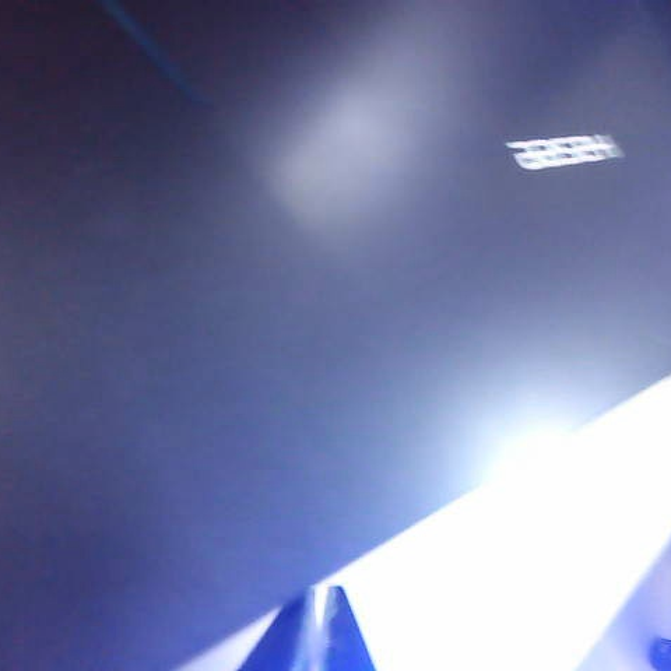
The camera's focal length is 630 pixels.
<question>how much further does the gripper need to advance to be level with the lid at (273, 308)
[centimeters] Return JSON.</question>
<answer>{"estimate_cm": 4}</answer>
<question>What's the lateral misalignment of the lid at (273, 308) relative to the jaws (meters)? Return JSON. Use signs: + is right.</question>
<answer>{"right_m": -0.01}</answer>
